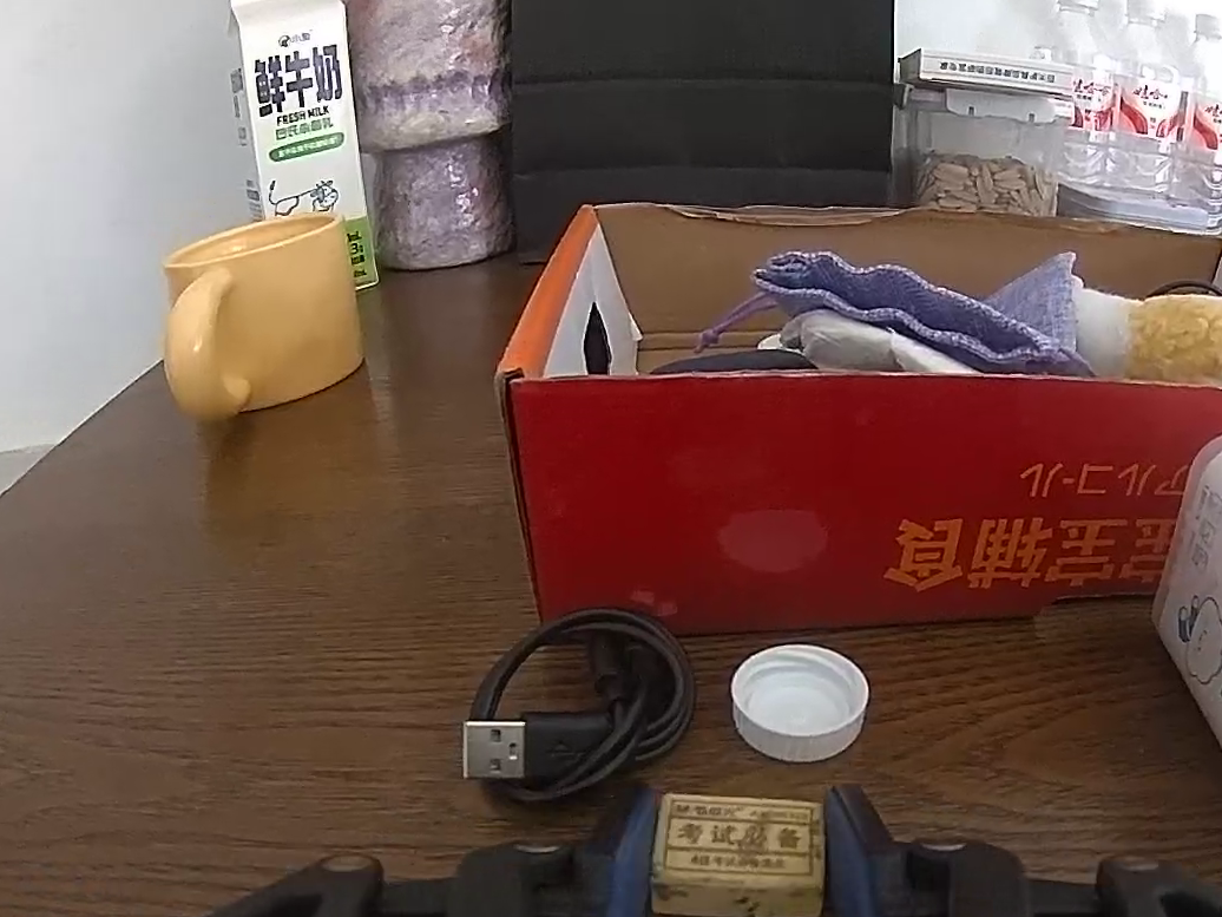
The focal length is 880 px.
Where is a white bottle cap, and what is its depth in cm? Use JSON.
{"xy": [799, 700], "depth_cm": 19.5}
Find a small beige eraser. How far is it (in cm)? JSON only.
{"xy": [737, 857], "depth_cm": 14.7}
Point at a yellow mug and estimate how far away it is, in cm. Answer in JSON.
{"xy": [271, 310], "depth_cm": 34.2}
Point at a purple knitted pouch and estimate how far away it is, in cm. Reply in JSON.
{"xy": [866, 307], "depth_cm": 23.6}
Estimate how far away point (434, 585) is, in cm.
24.6
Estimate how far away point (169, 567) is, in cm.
25.5
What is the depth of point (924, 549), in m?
0.211
